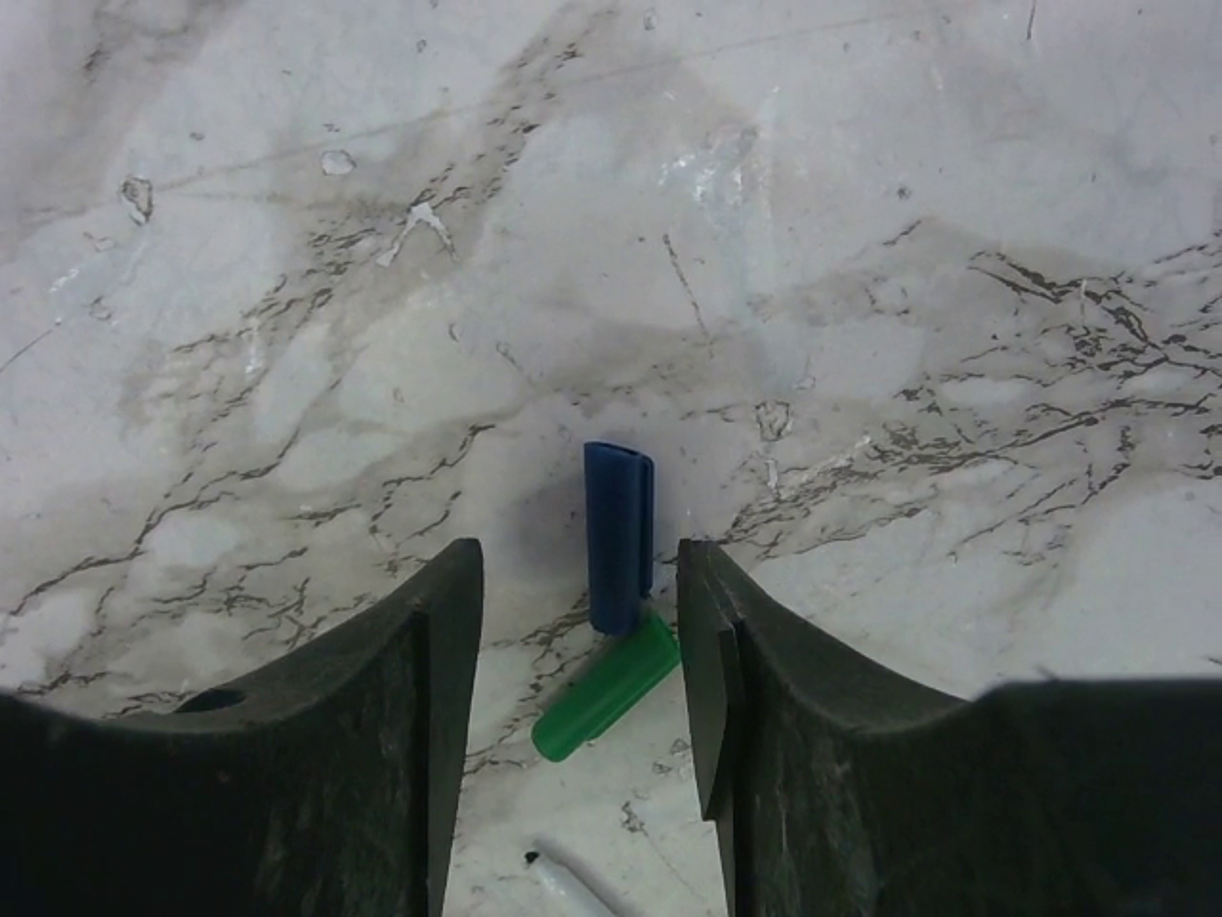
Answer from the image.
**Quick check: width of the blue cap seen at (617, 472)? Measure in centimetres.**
1.4 centimetres

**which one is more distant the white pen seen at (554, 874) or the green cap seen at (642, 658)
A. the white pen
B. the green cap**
A

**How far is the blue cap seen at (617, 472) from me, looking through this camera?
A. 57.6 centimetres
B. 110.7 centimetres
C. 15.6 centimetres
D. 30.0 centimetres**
C

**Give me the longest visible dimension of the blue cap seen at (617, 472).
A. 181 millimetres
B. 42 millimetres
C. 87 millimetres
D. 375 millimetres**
B

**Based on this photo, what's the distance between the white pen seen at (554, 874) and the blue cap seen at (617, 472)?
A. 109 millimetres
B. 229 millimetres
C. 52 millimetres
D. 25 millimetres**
A

